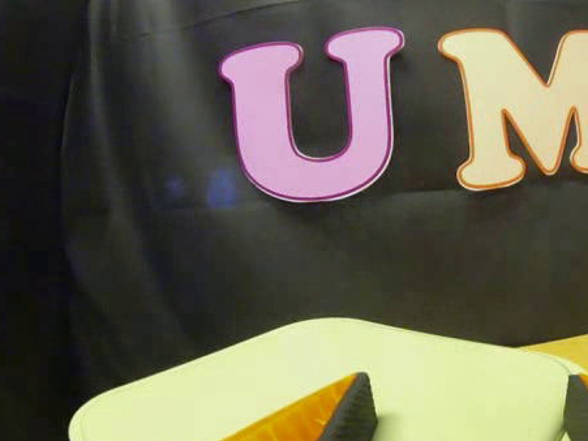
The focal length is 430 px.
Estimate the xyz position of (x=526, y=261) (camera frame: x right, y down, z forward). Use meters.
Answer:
(0.375, 0.081, 0.604)

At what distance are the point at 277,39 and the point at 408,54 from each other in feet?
0.721

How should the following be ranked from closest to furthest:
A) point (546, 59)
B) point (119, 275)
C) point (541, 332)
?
1. point (546, 59)
2. point (541, 332)
3. point (119, 275)

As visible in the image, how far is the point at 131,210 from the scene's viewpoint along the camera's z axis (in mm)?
734

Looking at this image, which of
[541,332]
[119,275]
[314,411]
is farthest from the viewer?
[119,275]

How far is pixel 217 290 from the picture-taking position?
0.719 meters

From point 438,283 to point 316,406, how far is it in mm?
563

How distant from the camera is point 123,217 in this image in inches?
29.09

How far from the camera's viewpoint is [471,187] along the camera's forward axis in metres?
0.602

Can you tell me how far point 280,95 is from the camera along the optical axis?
642 mm

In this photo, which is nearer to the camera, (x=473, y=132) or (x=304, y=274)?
(x=473, y=132)

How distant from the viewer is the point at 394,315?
66.7 centimetres

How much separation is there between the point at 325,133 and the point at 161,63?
0.352 meters

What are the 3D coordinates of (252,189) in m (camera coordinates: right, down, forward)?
(-0.069, -0.054, 0.677)

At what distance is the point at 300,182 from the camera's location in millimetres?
653

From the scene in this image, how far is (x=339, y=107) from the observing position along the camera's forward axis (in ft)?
2.058

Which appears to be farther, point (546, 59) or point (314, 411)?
point (546, 59)

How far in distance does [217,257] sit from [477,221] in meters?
0.439

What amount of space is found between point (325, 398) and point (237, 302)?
1.957 ft

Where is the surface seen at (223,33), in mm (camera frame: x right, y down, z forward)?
(-150, -352, 658)

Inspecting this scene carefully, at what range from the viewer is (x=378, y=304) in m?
0.667

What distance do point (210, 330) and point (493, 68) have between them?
2.310 ft
